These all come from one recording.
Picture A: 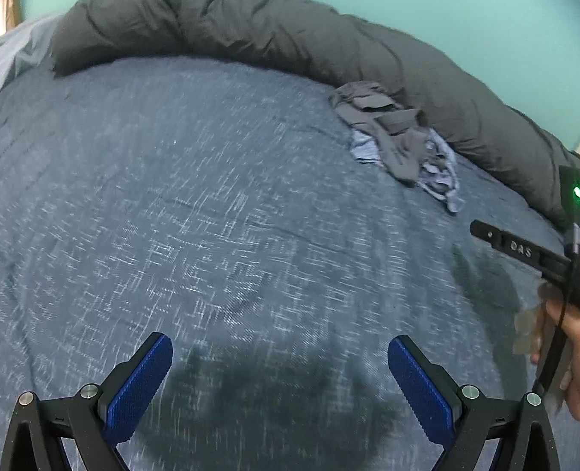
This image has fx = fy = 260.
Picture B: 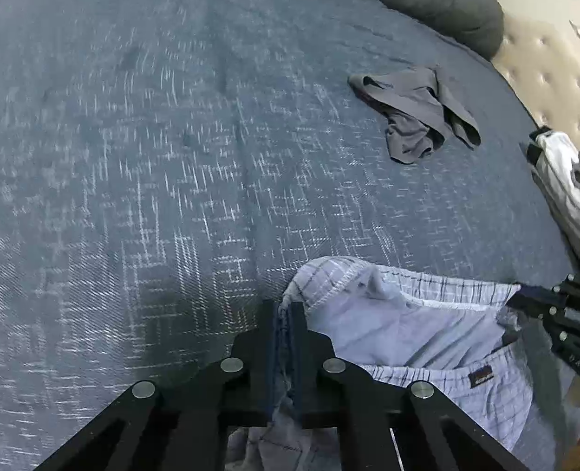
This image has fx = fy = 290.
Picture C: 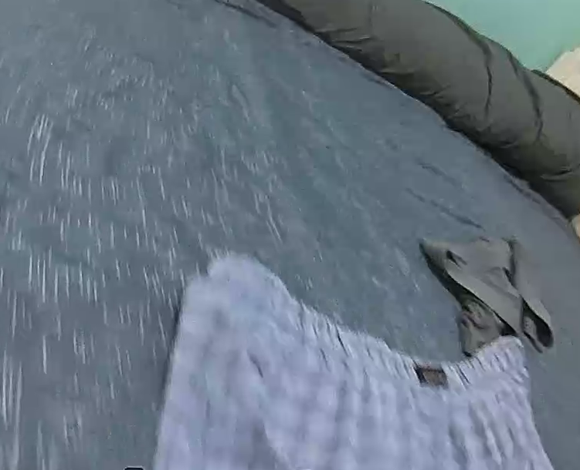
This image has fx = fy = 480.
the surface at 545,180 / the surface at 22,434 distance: 1084mm.
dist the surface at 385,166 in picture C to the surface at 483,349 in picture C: 215mm.
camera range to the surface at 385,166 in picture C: 488mm.
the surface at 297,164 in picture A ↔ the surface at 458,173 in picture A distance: 335mm.
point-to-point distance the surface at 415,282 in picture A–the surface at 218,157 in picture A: 226mm.
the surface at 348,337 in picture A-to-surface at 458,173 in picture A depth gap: 234mm.
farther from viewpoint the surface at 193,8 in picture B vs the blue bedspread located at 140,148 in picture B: The surface at 193,8 in picture B.
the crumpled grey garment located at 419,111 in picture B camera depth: 253mm.
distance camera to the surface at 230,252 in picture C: 238mm.
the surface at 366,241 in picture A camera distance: 238mm.
